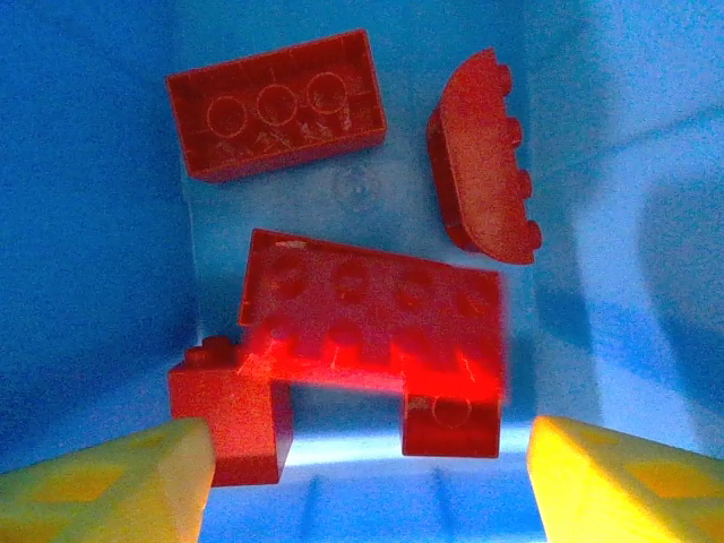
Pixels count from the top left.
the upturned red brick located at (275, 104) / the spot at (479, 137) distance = 0.064 m.
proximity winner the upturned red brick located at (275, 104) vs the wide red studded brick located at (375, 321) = The wide red studded brick.
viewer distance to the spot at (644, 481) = 0.069 m.
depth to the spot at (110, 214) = 0.113 m.
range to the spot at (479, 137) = 0.128 m.
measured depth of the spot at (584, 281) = 0.130 m.
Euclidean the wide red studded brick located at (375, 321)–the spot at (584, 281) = 0.064 m.
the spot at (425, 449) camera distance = 0.142 m.
